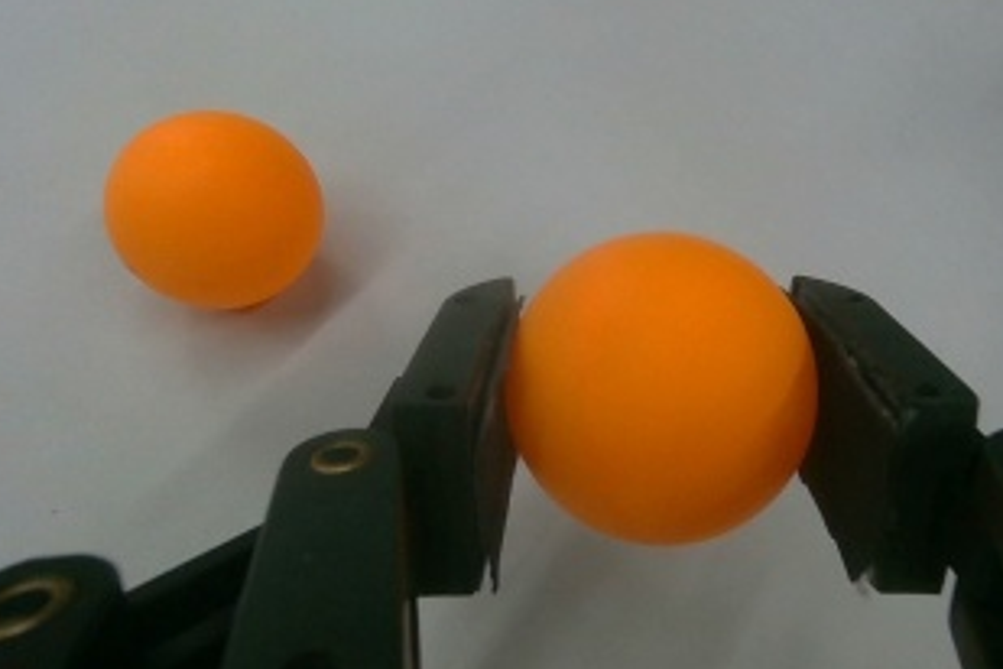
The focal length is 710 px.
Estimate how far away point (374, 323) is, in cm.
15.8
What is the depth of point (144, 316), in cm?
15.2
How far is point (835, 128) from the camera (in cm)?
21.5
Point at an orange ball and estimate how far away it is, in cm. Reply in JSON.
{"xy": [663, 378], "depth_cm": 6.8}
